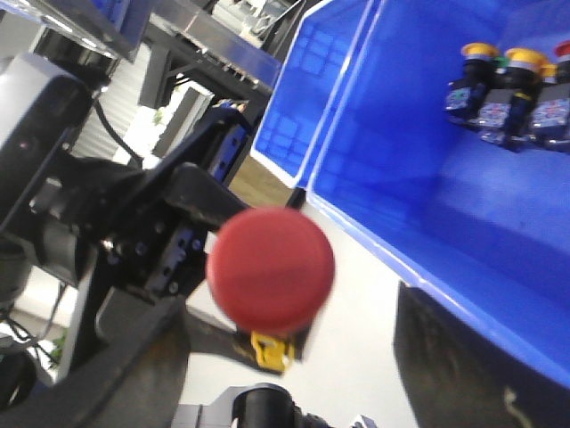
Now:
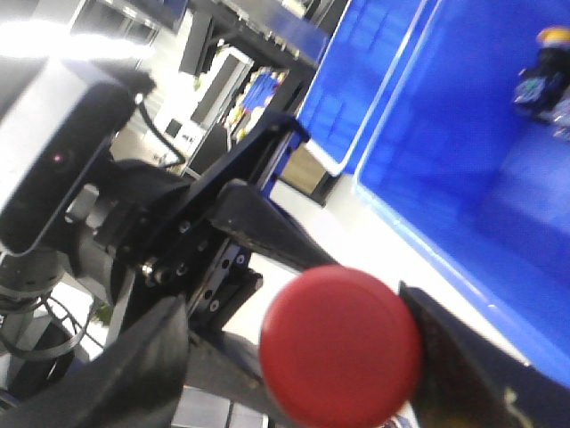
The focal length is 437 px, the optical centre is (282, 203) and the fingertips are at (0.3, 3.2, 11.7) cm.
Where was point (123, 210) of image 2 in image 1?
[84, 193]
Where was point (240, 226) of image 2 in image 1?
[191, 201]
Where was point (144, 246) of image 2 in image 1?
[105, 225]
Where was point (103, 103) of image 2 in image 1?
[63, 95]
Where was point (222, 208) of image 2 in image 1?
[174, 187]
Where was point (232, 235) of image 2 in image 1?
[184, 211]
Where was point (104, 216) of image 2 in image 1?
[66, 202]
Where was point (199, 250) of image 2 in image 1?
[157, 231]
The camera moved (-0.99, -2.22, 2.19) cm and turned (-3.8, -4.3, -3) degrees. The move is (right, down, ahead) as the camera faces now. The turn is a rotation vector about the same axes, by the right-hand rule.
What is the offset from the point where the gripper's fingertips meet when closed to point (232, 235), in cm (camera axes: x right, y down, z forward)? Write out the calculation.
Match in image 1: (184, 211)
Lens distortion: small
Without the rotation = (184, 211) rotated by (3.8, 4.3, 3) degrees = (218, 178)
Parallax in y = 178 − 235 = -57 px
Pixels from centre = 178 − 203 = -25 px
Depth = (focal length × move down − pixels from centre × move ahead) / parallax = (437 × (-2.22) − (-25) × 2.19) / (-57) = (-970.14 − (-54.75)) / (-57) = -915.39 / (-57) = 16.1 cm
Right of the camera = (x − centre x) × depth / focal length = (232 − 282) × 16.1 / 437 = -1.8 cm
Down from the camera = (y − centre y) × depth / focal length = (235 − 203) × 16.1 / 437 = 1.2 cm
Offset = (right, down, depth) − fingertips = (-1.8, 1.2, 16.1) − (0.3, 3.2, 11.7) = (-2.1, -2.0, 4.4) cm
Between the fingers? no
